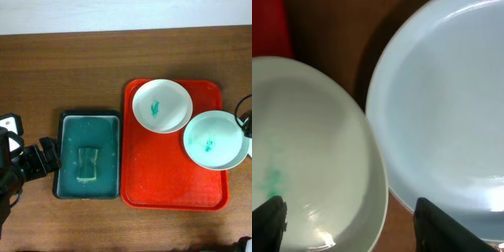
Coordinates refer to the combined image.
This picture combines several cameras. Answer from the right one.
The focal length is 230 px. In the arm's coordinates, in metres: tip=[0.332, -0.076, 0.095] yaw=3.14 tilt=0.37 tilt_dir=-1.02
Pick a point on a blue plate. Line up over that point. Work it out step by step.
Blue plate: pixel (476, 105)
Where the gripper would land: (371, 154)
Offset right in the image ≈ 0.080 m
Offset up in the image ≈ 0.040 m
Image right, in the arm's axes = (cos(yaw), sin(yaw)) = (cos(3.14), sin(3.14)) = (-1.000, 0.002)
Image up, in the arm's axes = (-sin(yaw), cos(yaw)) = (-0.002, -1.000)
Move = offset right × image right + offset up × image up = 0.080 × (-1.000, 0.002) + 0.040 × (-0.002, -1.000) = (-0.080, -0.040) m
New position = tip + move = (0.332, -0.076) + (-0.080, -0.040) = (0.252, -0.116) m
Length of the move = √((-0.080)² + (-0.040)²) = 0.089 m
Lined up before moving (within 0.02 m)? 0.089 ≥ 0.02, so no
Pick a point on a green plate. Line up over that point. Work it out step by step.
Green plate: pixel (288, 154)
Where the gripper would land: (371, 154)
Offset right in the image ≈ -0.077 m
Offset up in the image ≈ -0.005 m
Image right, in the arm's axes = (cos(yaw), sin(yaw)) = (cos(3.14), sin(3.14)) = (-1.000, 0.002)
Image up, in the arm's axes = (-sin(yaw), cos(yaw)) = (-0.002, -1.000)
Move = offset right × image right + offset up × image up = -0.077 × (-1.000, 0.002) + (-0.005) × (-0.002, -1.000) = (0.077, 0.005) m
New position = tip + move = (0.332, -0.076) + (0.077, 0.005) = (0.409, -0.071) m
Length of the move = √(0.077² + 0.005²) = 0.077 m
Lined up before moving (within 0.02 m)? 0.077 ≥ 0.02, so no
